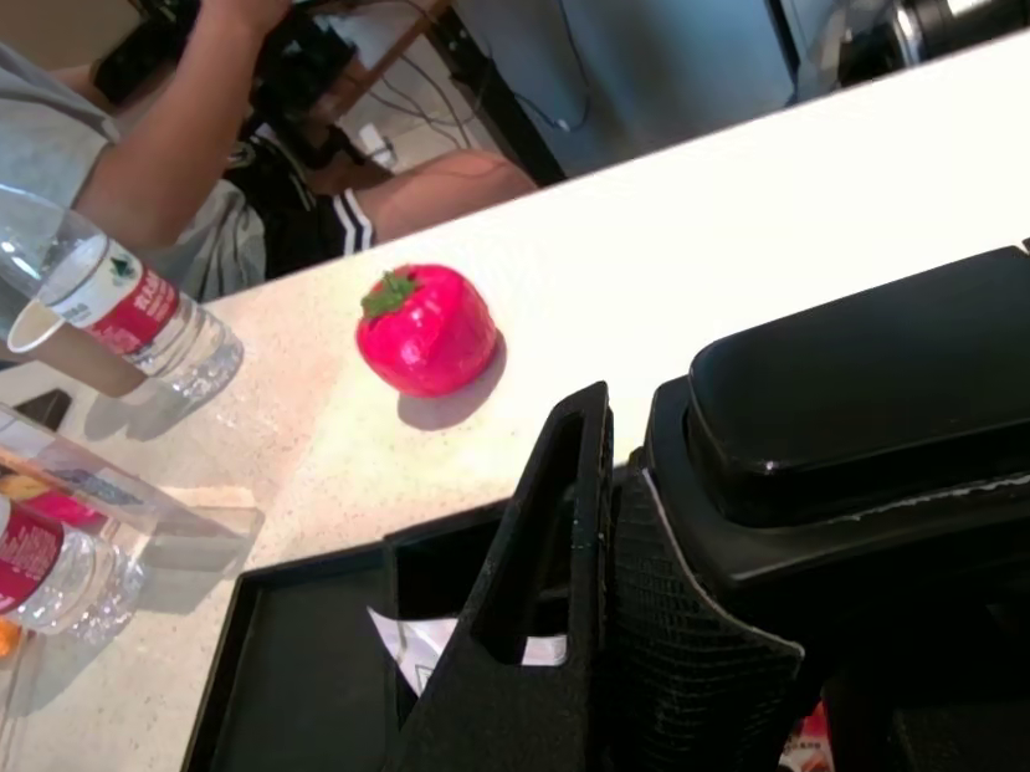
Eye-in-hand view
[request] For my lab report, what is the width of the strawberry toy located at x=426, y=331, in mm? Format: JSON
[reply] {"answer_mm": 78}
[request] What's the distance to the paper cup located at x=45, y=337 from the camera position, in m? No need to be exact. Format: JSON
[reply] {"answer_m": 0.59}
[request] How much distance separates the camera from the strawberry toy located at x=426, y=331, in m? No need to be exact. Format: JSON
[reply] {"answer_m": 0.44}
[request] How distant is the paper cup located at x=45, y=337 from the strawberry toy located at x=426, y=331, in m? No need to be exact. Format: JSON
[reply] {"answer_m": 0.35}
